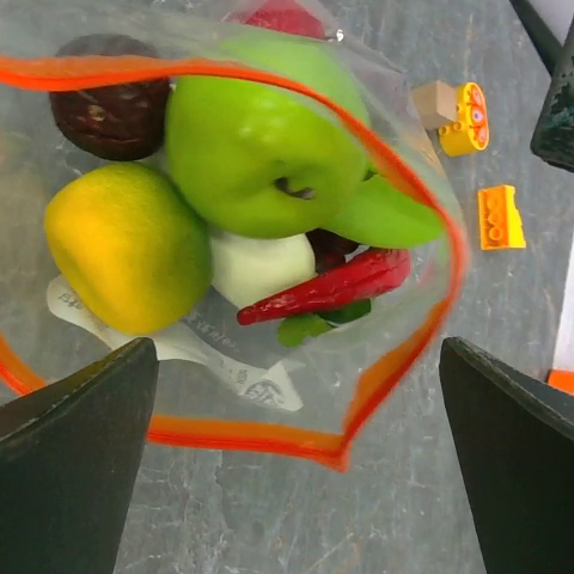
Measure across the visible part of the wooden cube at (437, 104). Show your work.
Real span ≈ 3.9 cm
Endpoints: (430, 82), (445, 125)
Apparent span = √((445 − 430)² + (125 − 82)²) = 46 px
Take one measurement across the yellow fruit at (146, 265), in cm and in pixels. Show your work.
Real span ≈ 6.9 cm
Endpoints: (75, 179), (185, 313)
Apparent span = √((185 − 75)² + (313 − 179)²) = 173 px
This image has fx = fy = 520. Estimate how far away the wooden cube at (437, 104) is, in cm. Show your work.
Distance = focal length × real span ÷ apparent span = 520 × 3.9 ÷ 46 = 44.1 cm
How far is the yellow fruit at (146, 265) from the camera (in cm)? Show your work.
Distance = focal length × real span ÷ apparent span = 520 × 6.9 ÷ 173 = 20.7 cm
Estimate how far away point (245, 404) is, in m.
0.329
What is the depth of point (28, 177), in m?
0.250
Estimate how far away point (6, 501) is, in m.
0.074
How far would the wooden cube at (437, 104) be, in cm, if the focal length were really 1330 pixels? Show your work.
Distance = focal length × real span ÷ apparent span = 1330 × 3.9 ÷ 46 = 112.8 cm
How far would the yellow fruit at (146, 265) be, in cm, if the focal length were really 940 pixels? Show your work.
Distance = focal length × real span ÷ apparent span = 940 × 6.9 ÷ 173 = 37.5 cm
